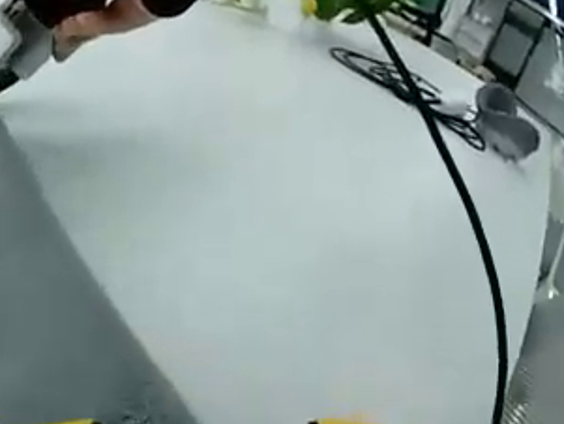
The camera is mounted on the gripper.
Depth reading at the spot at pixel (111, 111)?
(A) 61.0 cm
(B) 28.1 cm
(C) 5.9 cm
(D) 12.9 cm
(B)
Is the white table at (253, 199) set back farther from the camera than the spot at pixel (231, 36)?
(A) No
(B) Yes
(A)
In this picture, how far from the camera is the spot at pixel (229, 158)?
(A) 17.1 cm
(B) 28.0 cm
(B)
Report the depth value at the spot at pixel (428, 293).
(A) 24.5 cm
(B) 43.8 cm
(A)
